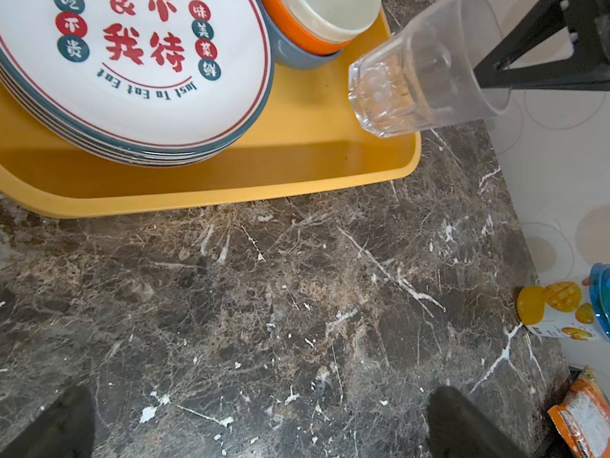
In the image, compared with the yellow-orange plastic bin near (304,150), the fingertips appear lower.
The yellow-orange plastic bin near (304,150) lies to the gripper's right.
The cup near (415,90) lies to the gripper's right.
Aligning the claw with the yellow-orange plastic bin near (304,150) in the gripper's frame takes 4.6 cm to the right and 3.8 cm down.
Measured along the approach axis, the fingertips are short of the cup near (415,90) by 19.6 cm.
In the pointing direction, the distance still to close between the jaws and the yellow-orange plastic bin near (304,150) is 28.1 cm.
